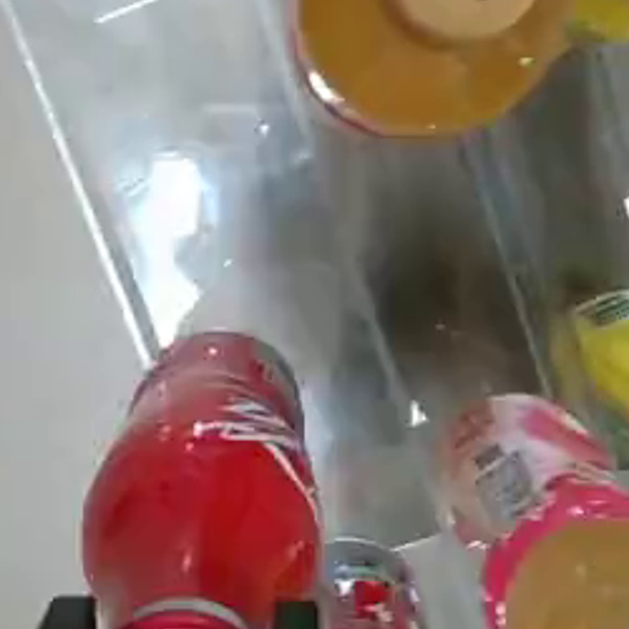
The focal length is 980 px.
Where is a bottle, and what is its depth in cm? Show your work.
Pixel: (202, 501)
Edge pixels: (89, 582), (313, 582)
Apparent size = 313 − 89 = 224 px
Real size ≈ 4.0 cm
Depth = focal length × real size / apparent size = 980 × 4.0 / 224 = 17.5 cm
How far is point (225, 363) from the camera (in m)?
0.256
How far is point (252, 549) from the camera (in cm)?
17.0
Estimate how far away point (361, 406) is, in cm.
49.9
